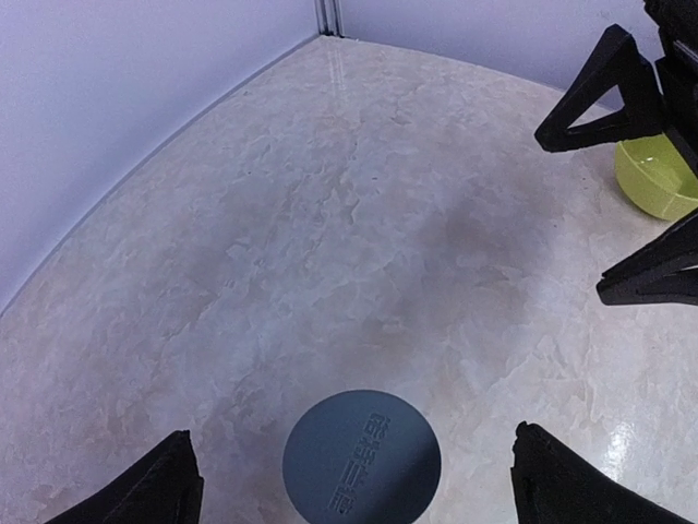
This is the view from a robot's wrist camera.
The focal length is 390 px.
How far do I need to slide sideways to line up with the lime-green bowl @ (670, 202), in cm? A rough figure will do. Just about 27 centimeters right.
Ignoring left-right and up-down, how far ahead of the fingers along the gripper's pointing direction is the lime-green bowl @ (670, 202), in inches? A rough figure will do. Roughly 7 inches.
